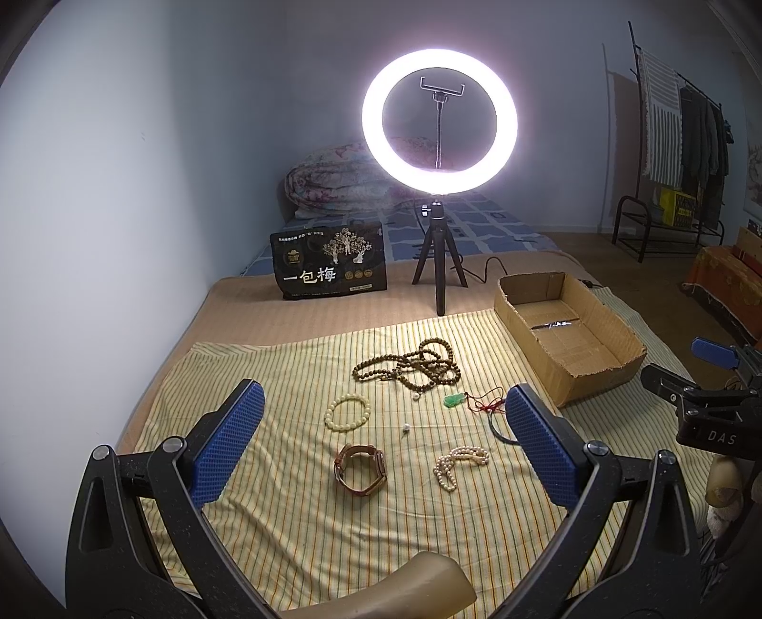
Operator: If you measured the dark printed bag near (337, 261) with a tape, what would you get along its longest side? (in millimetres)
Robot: Looks like 233 millimetres.
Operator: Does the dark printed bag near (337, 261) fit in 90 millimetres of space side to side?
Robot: Nope.
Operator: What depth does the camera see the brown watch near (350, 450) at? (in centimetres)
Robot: Close to 29.6 centimetres.
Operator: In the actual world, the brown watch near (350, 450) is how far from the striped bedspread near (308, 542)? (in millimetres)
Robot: Roughly 119 millimetres in a straight line.
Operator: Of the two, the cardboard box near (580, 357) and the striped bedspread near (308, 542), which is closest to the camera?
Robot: Should be the striped bedspread.
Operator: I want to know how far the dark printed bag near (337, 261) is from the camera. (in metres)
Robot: About 0.594 metres.
